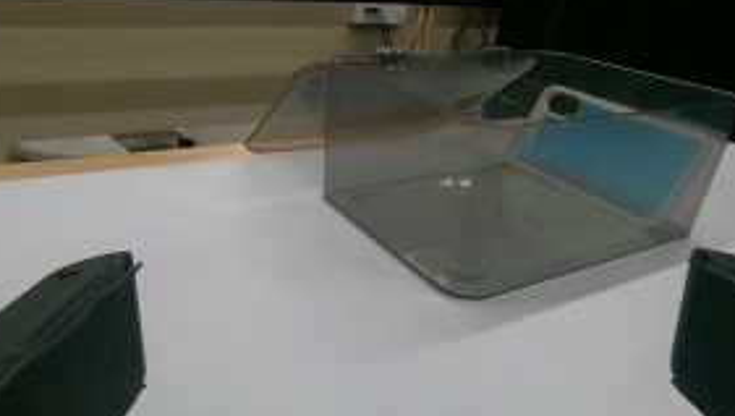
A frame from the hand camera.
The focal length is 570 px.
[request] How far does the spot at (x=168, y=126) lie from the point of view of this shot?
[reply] approx. 58.6 inches
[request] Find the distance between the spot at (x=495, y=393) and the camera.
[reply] approx. 9.4 inches
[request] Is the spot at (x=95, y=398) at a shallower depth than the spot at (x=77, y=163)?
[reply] yep
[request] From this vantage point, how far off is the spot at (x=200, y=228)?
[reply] approx. 13.8 inches
